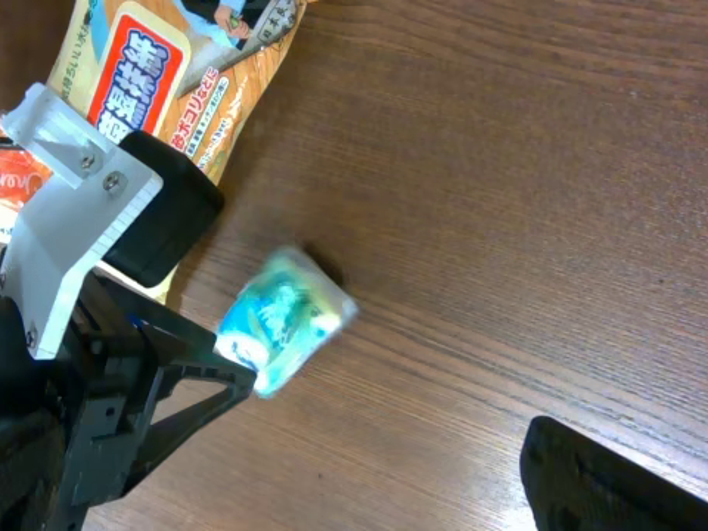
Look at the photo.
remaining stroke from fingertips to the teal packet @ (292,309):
150 millimetres
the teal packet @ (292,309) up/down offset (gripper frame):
56 millimetres down
